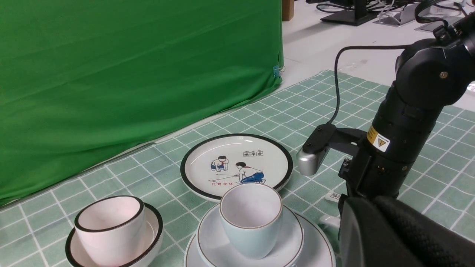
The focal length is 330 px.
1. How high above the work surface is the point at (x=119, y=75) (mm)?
144 millimeters.
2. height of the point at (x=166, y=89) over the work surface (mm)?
90 millimeters.
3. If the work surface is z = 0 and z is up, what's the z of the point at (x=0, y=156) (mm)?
75 millimeters.
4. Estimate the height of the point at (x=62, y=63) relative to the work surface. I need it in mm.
186 millimeters.
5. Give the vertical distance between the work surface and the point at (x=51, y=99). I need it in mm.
138 millimeters.
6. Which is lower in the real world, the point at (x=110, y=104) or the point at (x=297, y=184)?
The point at (x=297, y=184).
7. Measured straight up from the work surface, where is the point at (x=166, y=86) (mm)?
97 millimeters.
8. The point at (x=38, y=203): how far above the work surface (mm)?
0 millimeters.
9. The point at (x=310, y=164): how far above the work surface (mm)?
130 millimeters.
